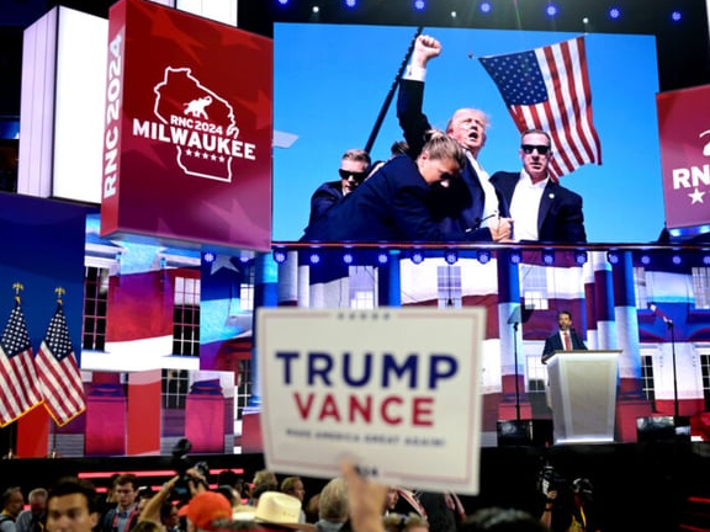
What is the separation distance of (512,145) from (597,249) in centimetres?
272

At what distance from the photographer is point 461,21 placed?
63.8 ft

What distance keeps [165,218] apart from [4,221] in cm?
242

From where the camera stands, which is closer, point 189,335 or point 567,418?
point 567,418

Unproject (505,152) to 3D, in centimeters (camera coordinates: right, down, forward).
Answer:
(307, -232, 1908)

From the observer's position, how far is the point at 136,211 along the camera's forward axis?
48.9ft

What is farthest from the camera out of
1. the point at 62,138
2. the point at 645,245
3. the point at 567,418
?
the point at 645,245

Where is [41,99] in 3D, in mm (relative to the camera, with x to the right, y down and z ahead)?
(-5179, -2762, 16064)

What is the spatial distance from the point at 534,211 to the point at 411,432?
16829mm

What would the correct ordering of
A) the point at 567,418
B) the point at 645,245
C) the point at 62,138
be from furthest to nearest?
the point at 645,245 > the point at 62,138 > the point at 567,418

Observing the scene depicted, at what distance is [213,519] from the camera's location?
14.4 feet

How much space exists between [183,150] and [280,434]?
13.2m

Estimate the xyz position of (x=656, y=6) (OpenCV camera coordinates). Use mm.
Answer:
(6343, -5467, 19618)

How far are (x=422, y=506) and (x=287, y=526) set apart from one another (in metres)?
2.91

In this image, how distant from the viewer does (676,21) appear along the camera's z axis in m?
19.6

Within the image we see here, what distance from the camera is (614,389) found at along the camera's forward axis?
521 inches

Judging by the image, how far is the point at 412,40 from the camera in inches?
756

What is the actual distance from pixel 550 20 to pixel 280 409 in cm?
1821

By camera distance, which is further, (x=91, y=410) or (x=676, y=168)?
(x=676, y=168)

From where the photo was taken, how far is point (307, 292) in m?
18.5

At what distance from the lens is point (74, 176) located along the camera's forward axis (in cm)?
1575

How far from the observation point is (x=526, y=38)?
766 inches

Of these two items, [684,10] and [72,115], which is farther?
[684,10]
